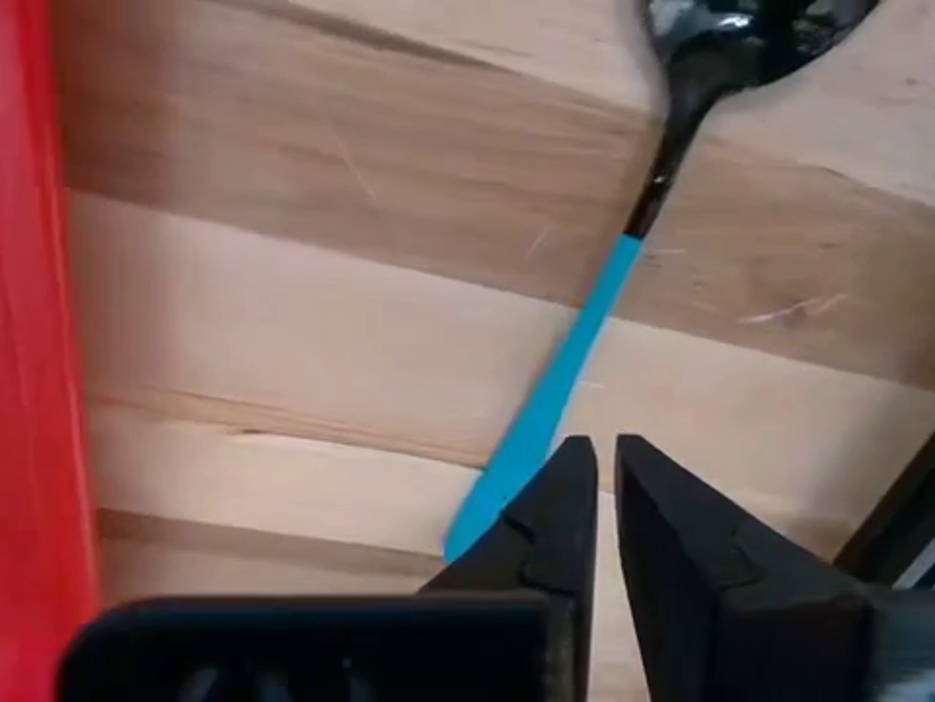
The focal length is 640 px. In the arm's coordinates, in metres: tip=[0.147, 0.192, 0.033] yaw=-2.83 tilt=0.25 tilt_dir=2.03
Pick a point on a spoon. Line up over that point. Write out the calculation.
Spoon: pixel (729, 45)
Going straight down, the gripper lands at: (586, 322)
Error right in the picture ≈ 0.024 m
Error up in the picture ≈ 0.058 m
Picture right, in the arm's axes = (cos(yaw), sin(yaw)) = (cos(-2.83), sin(-2.83)) = (-0.952, -0.307)
Picture up, in the arm's axes = (-sin(yaw), cos(yaw)) = (0.307, -0.952)
Move = error right × picture right + error up × picture up = 0.024 × (-0.952, -0.307) + 0.058 × (0.307, -0.952) = (-0.005, -0.063) m
Goal = tip + move = (0.147, 0.192) + (-0.005, -0.063) = (0.142, 0.129) m
Length of the move = √((-0.005)² + (-0.063)²) = 0.063 m
Lined up before moving (within 0.02 m)? 0.063 ≥ 0.02, so no
